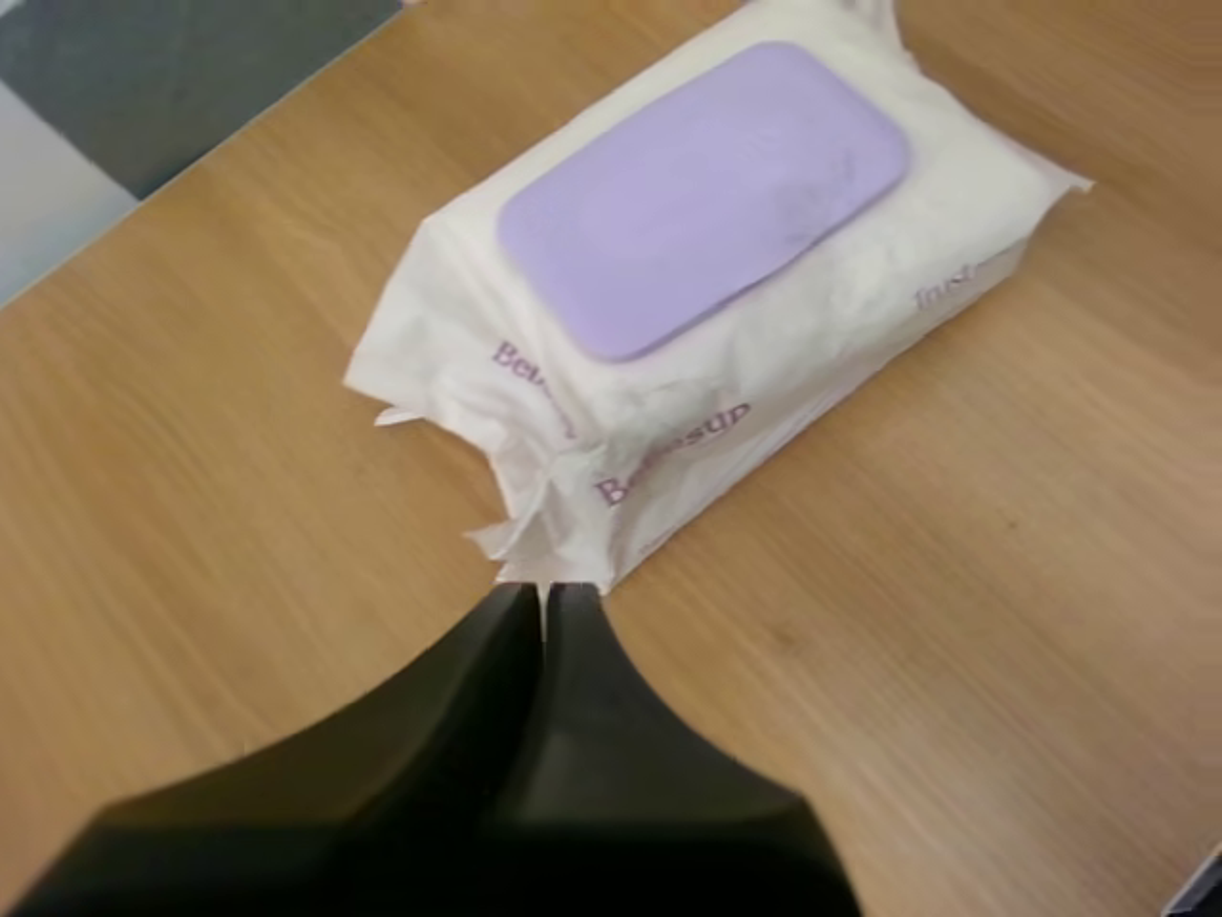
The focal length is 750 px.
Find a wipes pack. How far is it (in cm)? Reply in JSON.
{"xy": [793, 365], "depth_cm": 20.5}
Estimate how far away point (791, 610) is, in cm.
24.0
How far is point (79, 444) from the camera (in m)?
0.295
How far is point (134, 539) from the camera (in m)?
0.278
